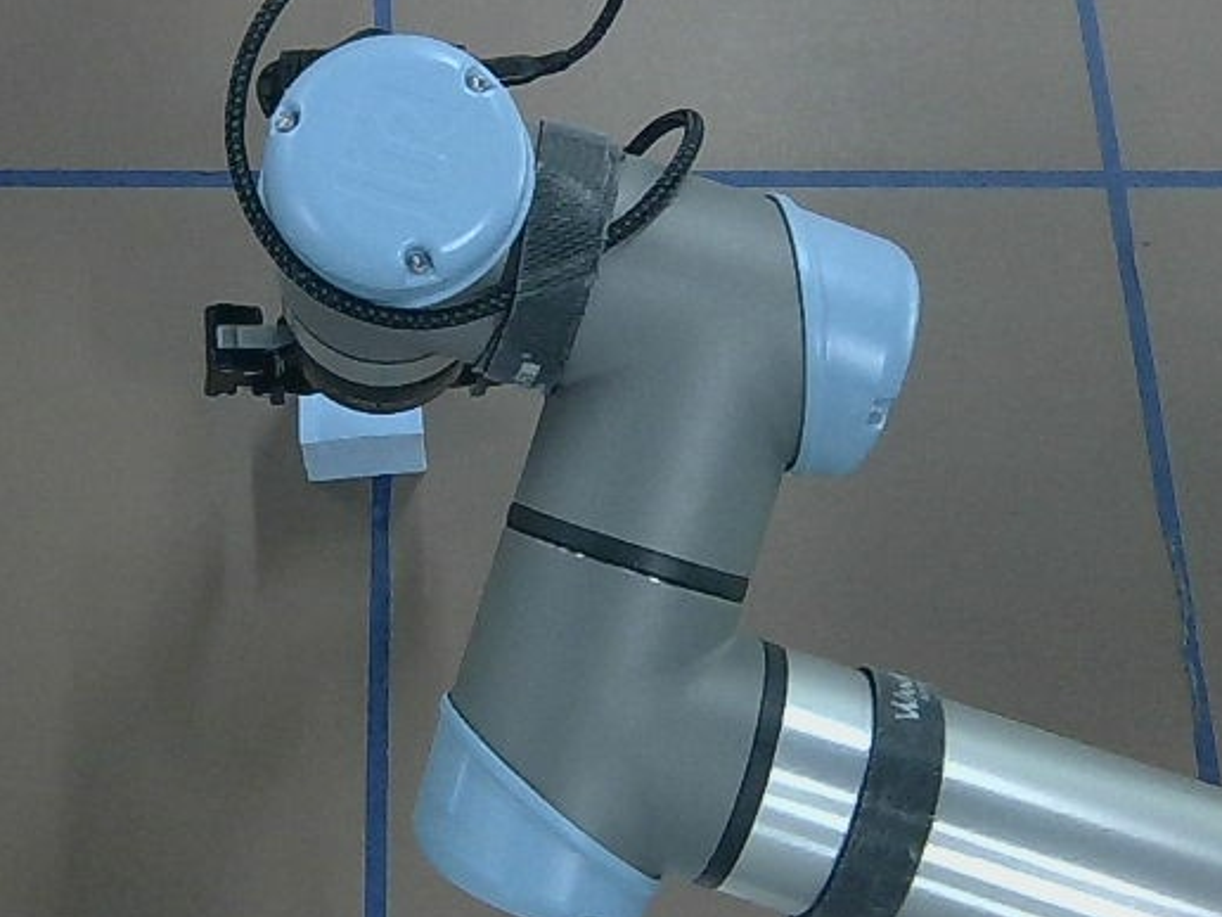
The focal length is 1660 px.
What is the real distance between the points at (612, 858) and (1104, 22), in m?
0.666
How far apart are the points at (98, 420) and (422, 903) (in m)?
0.290
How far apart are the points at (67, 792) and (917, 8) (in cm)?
62.4
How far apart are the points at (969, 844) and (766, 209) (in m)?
0.187
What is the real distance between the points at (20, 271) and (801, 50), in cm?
44.9
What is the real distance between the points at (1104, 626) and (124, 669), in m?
0.482
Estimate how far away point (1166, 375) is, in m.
0.860
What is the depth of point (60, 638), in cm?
81.0
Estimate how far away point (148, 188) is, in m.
0.897
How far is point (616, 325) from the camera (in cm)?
47.2
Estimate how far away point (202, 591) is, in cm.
82.0
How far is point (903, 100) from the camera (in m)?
0.926
